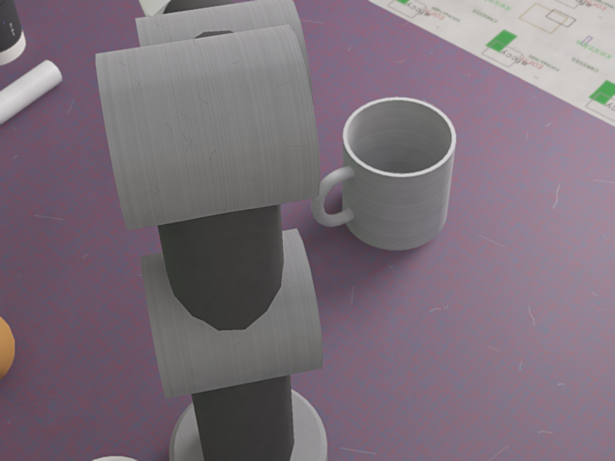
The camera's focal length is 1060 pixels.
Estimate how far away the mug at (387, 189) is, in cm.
87.9
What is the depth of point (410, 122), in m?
0.90
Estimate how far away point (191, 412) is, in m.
0.75
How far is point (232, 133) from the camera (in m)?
0.47
